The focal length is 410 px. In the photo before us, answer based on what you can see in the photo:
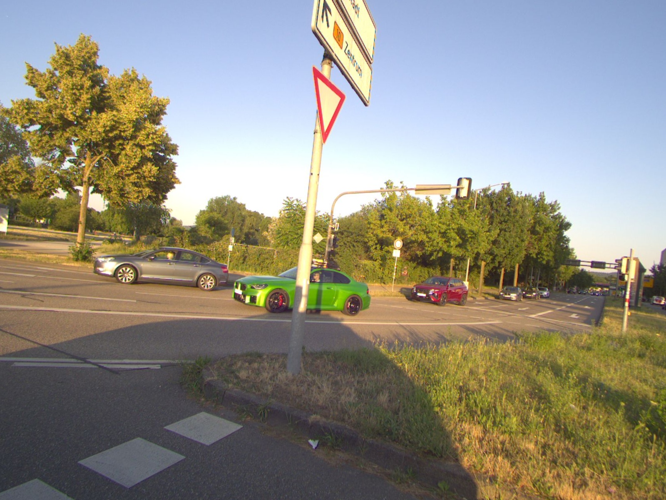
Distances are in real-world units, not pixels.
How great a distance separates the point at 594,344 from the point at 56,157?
23.3 m

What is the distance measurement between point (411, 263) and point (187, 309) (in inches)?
1268

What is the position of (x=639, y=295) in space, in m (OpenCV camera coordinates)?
(31.72, 4.55, 43.54)

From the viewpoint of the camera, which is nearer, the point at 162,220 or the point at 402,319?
the point at 402,319

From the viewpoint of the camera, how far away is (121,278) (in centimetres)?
1397

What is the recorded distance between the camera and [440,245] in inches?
1311

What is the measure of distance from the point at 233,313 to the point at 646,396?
8460mm

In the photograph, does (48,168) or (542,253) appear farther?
(542,253)

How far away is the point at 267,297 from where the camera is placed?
37.9ft

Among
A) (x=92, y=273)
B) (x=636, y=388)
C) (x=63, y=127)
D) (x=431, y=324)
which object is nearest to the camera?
(x=636, y=388)

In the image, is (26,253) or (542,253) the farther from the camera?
(542,253)

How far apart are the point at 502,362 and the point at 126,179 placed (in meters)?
18.9

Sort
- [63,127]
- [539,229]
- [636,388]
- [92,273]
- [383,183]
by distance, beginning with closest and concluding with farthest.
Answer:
[636,388], [92,273], [63,127], [383,183], [539,229]

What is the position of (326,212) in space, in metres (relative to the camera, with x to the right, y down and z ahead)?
(-0.57, -2.94, 33.71)

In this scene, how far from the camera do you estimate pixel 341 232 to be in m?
32.4

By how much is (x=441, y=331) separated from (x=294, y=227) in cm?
2176

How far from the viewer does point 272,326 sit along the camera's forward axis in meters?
9.17

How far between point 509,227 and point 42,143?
1471 inches

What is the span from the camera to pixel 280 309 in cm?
1163

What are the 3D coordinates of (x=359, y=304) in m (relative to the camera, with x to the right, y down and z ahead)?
(0.87, 1.74, 13.54)

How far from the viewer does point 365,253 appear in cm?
3969

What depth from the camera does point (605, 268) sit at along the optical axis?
75107 millimetres

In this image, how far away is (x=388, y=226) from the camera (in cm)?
3333
